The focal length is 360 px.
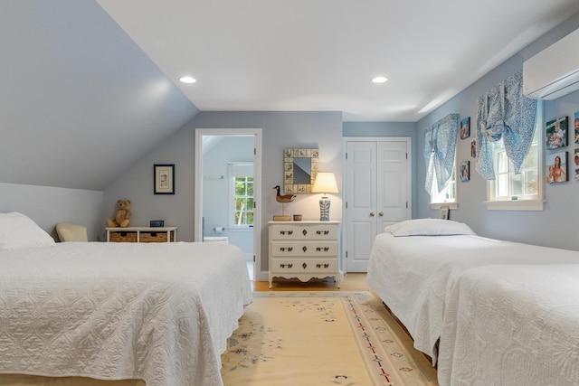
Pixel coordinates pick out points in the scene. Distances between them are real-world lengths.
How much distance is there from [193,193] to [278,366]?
9.97ft

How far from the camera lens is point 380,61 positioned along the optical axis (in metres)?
3.15

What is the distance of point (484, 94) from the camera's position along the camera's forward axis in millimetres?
3379

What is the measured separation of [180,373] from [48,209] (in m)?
2.95

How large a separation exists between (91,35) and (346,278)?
4012 millimetres

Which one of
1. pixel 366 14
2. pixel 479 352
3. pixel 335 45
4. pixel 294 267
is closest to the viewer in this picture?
pixel 479 352

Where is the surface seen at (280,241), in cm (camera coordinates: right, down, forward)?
(-11, 60, 444)

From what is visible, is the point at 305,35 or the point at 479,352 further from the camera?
the point at 305,35

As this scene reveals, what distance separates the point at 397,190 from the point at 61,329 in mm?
4760

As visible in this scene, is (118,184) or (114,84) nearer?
(114,84)

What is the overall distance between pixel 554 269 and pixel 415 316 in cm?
89

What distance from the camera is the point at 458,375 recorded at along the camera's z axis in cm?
163

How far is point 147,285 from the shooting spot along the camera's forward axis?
5.32 ft

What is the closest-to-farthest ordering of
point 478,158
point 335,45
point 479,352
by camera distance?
point 479,352, point 335,45, point 478,158

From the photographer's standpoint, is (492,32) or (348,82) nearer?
(492,32)

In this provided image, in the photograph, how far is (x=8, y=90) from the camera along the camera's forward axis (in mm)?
2314

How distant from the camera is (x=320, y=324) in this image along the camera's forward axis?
10.0 feet

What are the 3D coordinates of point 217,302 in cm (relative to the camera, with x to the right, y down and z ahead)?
(-38, 58, 189)

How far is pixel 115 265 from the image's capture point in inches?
75.1

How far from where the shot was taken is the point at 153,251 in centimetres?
250

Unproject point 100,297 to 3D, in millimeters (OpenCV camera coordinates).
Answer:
(-833, 464, 1592)

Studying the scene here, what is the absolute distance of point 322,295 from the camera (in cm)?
404

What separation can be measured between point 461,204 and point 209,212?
4.56 m
